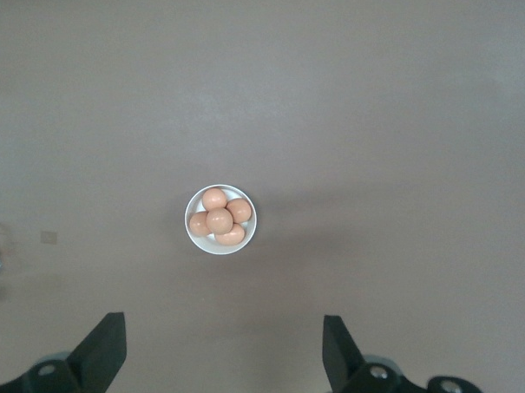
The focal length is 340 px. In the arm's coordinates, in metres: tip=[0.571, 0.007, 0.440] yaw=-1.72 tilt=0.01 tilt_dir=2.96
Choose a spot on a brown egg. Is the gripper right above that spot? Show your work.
Brown egg: at (219, 217)
Going straight down, the gripper lands at: (240, 208)
Error right in the image ≈ -0.034 m
Error up in the image ≈ -0.011 m
Image right, in the arm's axes = (cos(yaw), sin(yaw)) = (cos(-1.72), sin(-1.72)) = (-0.149, -0.989)
Image up, in the arm's axes = (-sin(yaw), cos(yaw)) = (0.989, -0.149)
Move = error right × image right + error up × image up = -0.034 × (-0.149, -0.989) + (-0.011) × (0.989, -0.149) = (-0.006, 0.035) m
Goal = tip + move = (0.571, 0.007) + (-0.006, 0.035) = (0.565, 0.042) m
Length of the move = √((-0.006)² + 0.035²) = 0.036 m
Lined up (within 0.02 m)? 0.036 ≥ 0.02, so no
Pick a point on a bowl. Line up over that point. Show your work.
Bowl: at (206, 243)
Going straight down, the gripper lands at: (240, 208)
Error right in the image ≈ -0.061 m
Error up in the image ≈ -0.061 m
Image right, in the arm's axes = (cos(yaw), sin(yaw)) = (cos(-1.72), sin(-1.72)) = (-0.149, -0.989)
Image up, in the arm's axes = (-sin(yaw), cos(yaw)) = (0.989, -0.149)
Move = error right × image right + error up × image up = -0.061 × (-0.149, -0.989) + (-0.061) × (0.989, -0.149) = (-0.051, 0.069) m
Goal = tip + move = (0.571, 0.007) + (-0.051, 0.069) = (0.520, 0.076) m
Length of the move = √((-0.051)² + 0.069²) = 0.086 m
Lined up before the move (within 0.02 m)? 0.086 ≥ 0.02, so no
